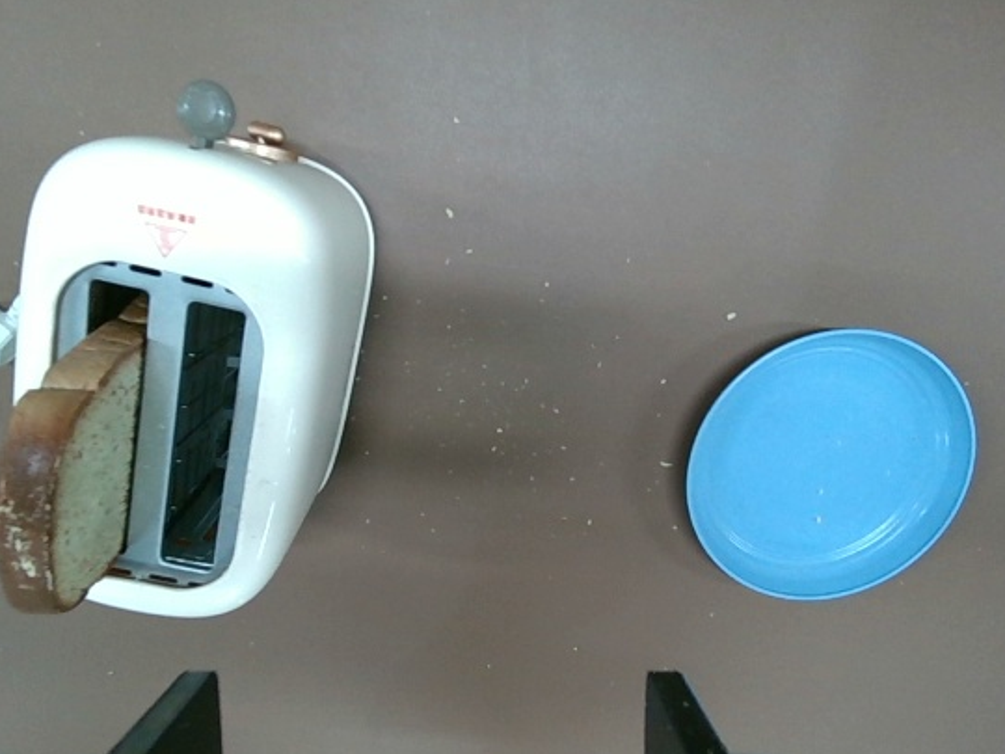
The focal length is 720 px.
(1) With the blue plate at (832, 460) as reference, answer right or left: where is the toaster in the image?
Solution: left
(2) On screen, relative to the toaster, is the blue plate at (832, 460) up or down?
Solution: down
(3) does moving the toaster to the blue plate at (832, 460) mean bringing it closer to the camera or farther from the camera?
Solution: farther
(4) Looking from the bread slice in the image, is the toaster up or down?
Solution: up
(5) Is the blue plate at (832, 460) narrow enough for a parallel gripper with a 42 cm stroke?
Solution: Yep
(6) i need to know: does the blue plate at (832, 460) go farther from the camera or closer to the camera when it's moved to the bread slice?
Solution: closer
(7) Which direction, right or left, gets the blue plate at (832, 460) over to the bread slice?
Solution: left
